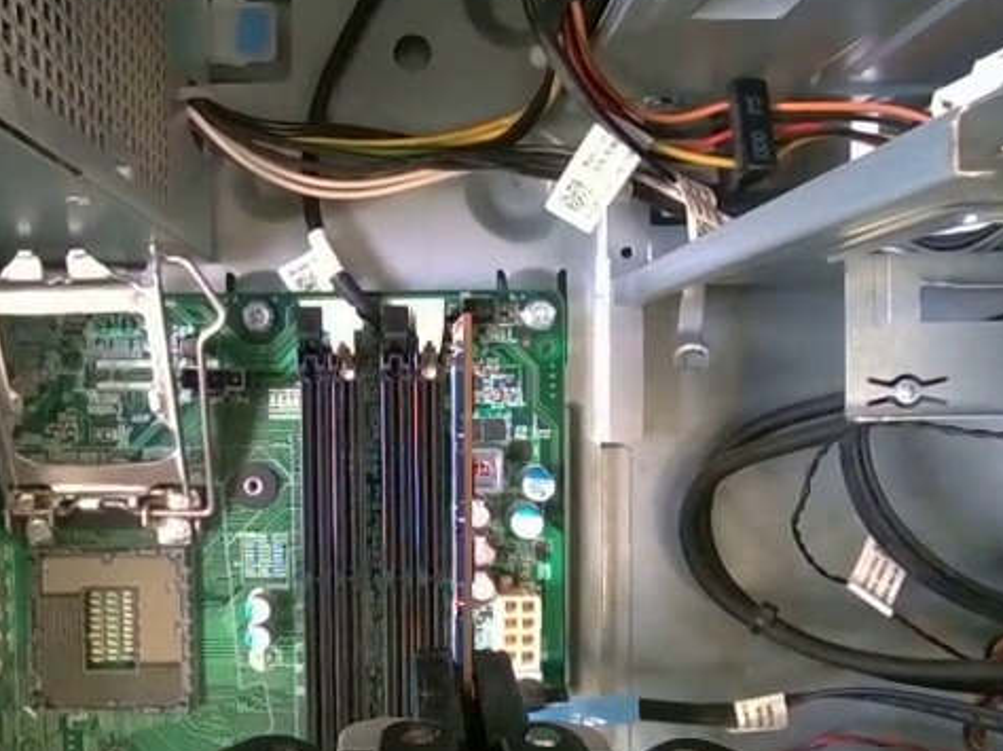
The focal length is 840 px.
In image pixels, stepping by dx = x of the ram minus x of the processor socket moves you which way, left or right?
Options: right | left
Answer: right
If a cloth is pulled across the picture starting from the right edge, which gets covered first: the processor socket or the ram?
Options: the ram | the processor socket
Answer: the ram
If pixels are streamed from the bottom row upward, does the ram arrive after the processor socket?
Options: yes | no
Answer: yes
